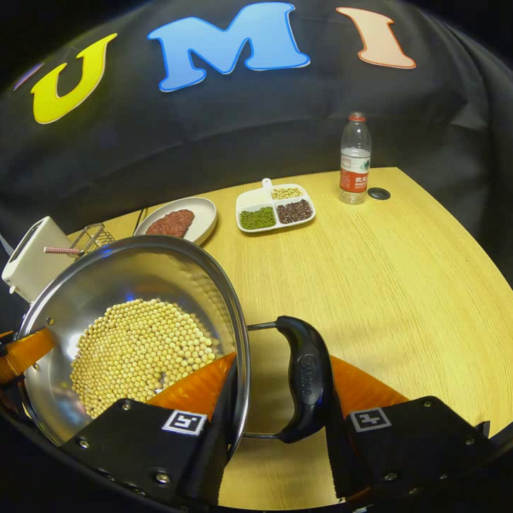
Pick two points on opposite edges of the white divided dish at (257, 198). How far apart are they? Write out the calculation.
True span ~ 16.2 cm
Edges: (235, 210), (309, 196)
Span in the image = sqrt((309 - 235)**2 + (210 - 196)**2) = 75 px
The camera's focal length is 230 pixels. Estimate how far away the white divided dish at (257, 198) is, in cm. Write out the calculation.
Depth = focal length * true span / span in the image = 230 * 16.2 / 75 = 49.7 cm
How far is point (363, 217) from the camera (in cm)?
42.5
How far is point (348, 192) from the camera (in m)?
0.443
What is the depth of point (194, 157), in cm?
49.4
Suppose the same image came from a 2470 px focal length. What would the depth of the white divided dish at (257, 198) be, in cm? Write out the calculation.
Depth = focal length * true span / span in the image = 2470 * 16.2 / 75 = 533.5 cm
